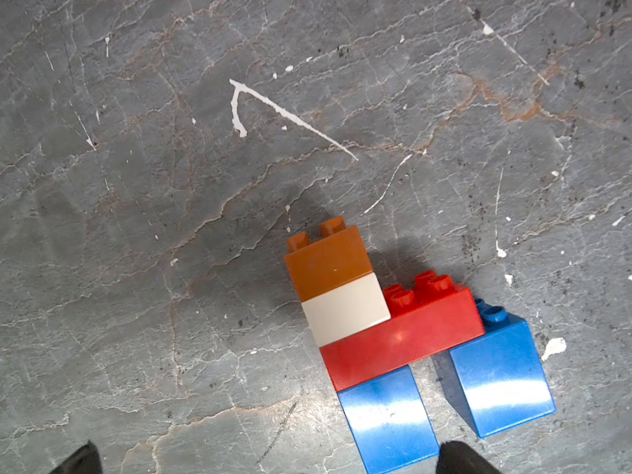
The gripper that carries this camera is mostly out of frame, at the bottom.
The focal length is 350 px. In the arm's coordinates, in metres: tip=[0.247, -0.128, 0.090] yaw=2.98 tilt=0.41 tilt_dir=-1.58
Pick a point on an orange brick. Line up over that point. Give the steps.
Orange brick: at (327, 263)
Where the gripper would land: (285, 372)
Error right in the picture ≈ 0.018 m
Error up in the picture ≈ 0.052 m
Picture right, in the arm's axes = (cos(yaw), sin(yaw)) = (cos(2.98), sin(2.98)) = (-0.987, 0.161)
Picture up, in the arm's axes = (-sin(yaw), cos(yaw)) = (-0.161, -0.987)
Move = error right × picture right + error up × picture up = 0.018 × (-0.987, 0.161) + 0.052 × (-0.161, -0.987) = (-0.026, -0.048) m
New position = tip + move = (0.247, -0.128) + (-0.026, -0.048) = (0.221, -0.176) m
Length of the move = √((-0.026)² + (-0.048)²) = 0.055 m
Lined up already (within 0.02 m)? 0.055 ≥ 0.02, so no
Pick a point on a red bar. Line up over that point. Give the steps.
Red bar: at (433, 322)
Where the gripper would land: (285, 372)
Error right in the picture ≈ 0.059 m
Error up in the picture ≈ 0.030 m
Picture right, in the arm's axes = (cos(yaw), sin(yaw)) = (cos(2.98), sin(2.98)) = (-0.987, 0.161)
Picture up, in the arm's axes = (-sin(yaw), cos(yaw)) = (-0.161, -0.987)
Move = error right × picture right + error up × picture up = 0.059 × (-0.987, 0.161) + 0.030 × (-0.161, -0.987) = (-0.063, -0.020) m
New position = tip + move = (0.247, -0.128) + (-0.063, -0.020) = (0.184, -0.148) m
Length of the move = √((-0.063)² + (-0.020)²) = 0.066 m
Lined up already (within 0.02 m)? 0.066 ≥ 0.02, so no
